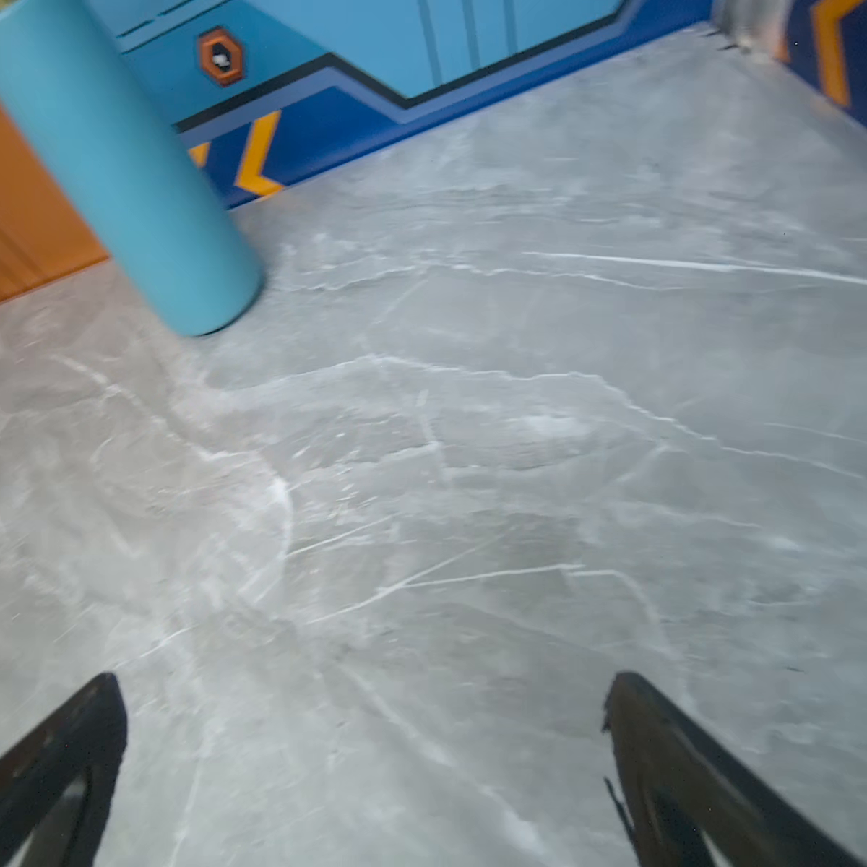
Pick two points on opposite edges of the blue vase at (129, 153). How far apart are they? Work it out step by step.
Actual size ≈ 8.3 cm
Edges: (67, 198), (170, 125)
Size in the image = √((170 − 67)² + (198 − 125)²) = 126 px
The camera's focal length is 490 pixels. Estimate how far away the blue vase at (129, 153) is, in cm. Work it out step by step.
Depth = focal length × actual size ÷ size in the image = 490 × 8.3 ÷ 126 = 32.3 cm
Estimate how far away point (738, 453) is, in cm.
22.9
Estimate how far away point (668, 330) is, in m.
0.274
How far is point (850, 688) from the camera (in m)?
0.176
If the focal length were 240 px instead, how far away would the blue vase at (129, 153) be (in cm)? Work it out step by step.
Depth = focal length × actual size ÷ size in the image = 240 × 8.3 ÷ 126 = 15.8 cm
